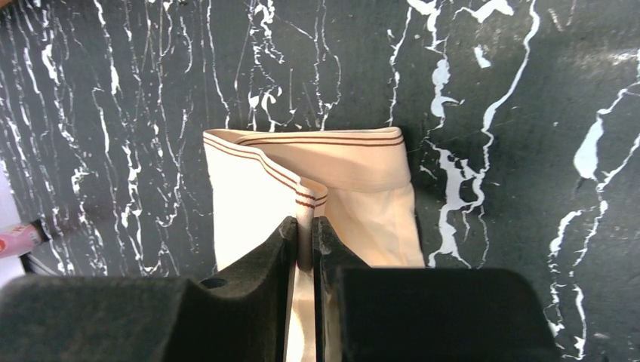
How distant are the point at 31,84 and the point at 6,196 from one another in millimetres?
293

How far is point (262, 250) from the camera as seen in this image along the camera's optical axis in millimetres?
99

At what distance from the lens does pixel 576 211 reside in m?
0.15

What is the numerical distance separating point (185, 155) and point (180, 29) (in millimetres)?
103

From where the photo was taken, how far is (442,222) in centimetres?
18.9

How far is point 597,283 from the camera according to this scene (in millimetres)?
158

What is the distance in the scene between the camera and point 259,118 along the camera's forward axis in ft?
0.77

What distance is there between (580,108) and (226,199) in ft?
0.70

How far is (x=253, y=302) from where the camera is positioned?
0.06 metres

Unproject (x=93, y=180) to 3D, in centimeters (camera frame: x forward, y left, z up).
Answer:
(39.4, 27.7, 0.5)

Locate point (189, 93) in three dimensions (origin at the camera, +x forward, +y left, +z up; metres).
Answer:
(0.265, 0.107, 0.074)

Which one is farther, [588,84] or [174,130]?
[174,130]

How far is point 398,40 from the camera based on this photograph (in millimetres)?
172

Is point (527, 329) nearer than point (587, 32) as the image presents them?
Yes

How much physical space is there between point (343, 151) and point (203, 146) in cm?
13.6

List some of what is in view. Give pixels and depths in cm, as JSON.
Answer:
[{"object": "underwear", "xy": [373, 219], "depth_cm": 20.1}, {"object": "red-striped waistband", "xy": [324, 139], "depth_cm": 20.5}]

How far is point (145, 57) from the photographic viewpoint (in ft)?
0.92

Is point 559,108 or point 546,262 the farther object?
point 546,262
